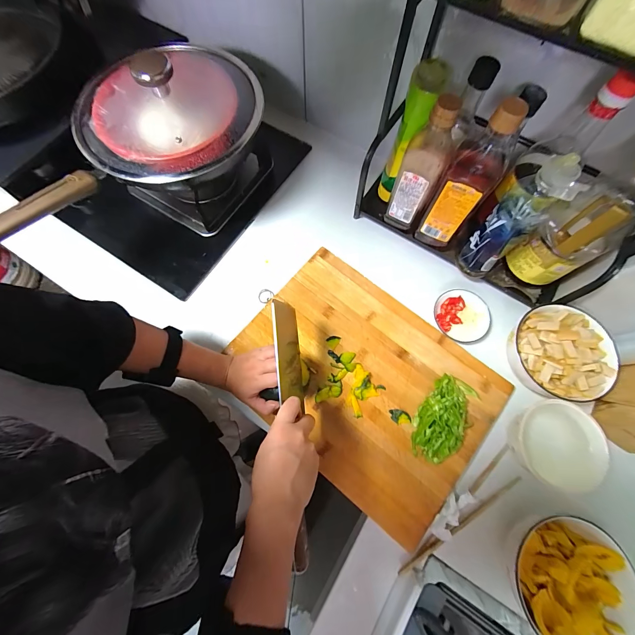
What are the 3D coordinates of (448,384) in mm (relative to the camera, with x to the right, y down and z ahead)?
(214, 109, 490)

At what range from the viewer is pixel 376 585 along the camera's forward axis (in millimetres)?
414

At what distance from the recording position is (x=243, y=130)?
48.2 cm

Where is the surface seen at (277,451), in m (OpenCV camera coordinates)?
(-0.044, 0.147, 0.328)

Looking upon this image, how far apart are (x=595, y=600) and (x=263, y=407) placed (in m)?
0.476

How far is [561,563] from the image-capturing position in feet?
1.215

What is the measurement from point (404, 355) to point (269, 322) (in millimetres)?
241

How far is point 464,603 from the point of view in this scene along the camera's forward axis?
489 millimetres

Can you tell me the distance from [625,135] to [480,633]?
78.4 centimetres

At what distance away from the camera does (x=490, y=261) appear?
1.643ft

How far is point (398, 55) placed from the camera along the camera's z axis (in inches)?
14.67

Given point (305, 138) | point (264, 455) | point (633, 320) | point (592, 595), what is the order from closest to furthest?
1. point (264, 455)
2. point (592, 595)
3. point (633, 320)
4. point (305, 138)

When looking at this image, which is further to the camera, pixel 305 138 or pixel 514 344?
pixel 305 138

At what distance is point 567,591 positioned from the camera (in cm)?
36.7

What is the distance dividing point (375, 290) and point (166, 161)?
40.3cm

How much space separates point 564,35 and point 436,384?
0.434m

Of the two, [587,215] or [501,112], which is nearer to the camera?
[501,112]

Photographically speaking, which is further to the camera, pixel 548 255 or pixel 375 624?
pixel 548 255

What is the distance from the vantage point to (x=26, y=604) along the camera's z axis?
0.550 feet

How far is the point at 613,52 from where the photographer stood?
26.8 centimetres

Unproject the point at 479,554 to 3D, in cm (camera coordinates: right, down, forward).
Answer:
(24.7, 36.1, 45.6)

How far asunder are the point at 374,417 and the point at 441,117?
43.4cm

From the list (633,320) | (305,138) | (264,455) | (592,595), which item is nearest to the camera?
(264,455)
